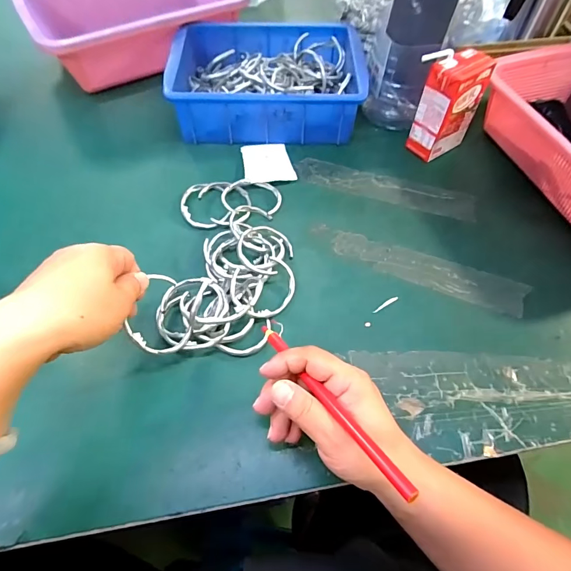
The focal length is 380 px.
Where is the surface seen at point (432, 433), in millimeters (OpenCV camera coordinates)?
(122, 123, 314)

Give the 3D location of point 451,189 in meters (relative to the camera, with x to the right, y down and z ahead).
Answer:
(0.203, -0.118, 0.461)

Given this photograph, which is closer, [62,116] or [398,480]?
[398,480]

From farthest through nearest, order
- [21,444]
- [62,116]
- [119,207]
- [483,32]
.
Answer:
1. [483,32]
2. [62,116]
3. [119,207]
4. [21,444]

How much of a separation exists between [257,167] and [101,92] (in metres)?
0.281

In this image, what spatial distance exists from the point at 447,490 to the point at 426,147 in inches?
15.04

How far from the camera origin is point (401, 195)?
45.0 centimetres

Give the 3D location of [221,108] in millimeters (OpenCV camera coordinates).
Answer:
(-77, -212, 450)

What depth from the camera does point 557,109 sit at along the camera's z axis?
0.474 m

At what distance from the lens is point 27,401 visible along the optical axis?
0.308 meters

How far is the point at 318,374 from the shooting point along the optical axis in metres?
0.266

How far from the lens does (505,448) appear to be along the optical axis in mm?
309

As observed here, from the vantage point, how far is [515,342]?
0.355 meters

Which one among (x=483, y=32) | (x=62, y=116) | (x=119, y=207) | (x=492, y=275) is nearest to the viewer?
(x=492, y=275)

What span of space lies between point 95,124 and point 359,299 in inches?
16.81

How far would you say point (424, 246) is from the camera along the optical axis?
41.3cm

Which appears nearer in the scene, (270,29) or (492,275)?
(492,275)

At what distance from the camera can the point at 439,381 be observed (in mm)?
334

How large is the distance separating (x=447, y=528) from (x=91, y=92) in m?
0.653

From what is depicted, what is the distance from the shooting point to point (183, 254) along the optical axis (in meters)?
0.404

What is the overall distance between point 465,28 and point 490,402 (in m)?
0.545

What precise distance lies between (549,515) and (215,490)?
1032 millimetres

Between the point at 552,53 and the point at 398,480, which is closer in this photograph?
the point at 398,480
